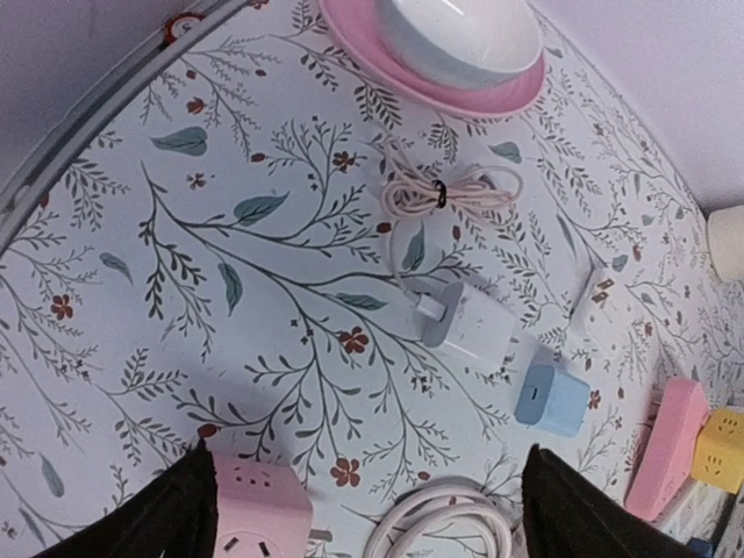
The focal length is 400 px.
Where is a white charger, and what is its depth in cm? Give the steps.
Position in the image: (471, 329)
Opposite edges: (458, 356), (487, 296)
Span in pixels = √((487 − 458)² + (356 − 296)²) = 67 px
Actual span ≈ 3.8 cm
Depth = focal length × actual span / span in pixels = 400 × 3.8 / 67 = 22.7 cm
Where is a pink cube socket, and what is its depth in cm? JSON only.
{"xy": [262, 512], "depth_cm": 13.2}
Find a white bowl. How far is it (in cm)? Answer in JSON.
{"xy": [459, 35], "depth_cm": 24.9}
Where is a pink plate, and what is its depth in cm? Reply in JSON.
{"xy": [517, 92], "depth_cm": 26.5}
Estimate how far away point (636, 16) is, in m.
0.301
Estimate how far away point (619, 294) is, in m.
0.279
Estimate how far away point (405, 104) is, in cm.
25.5
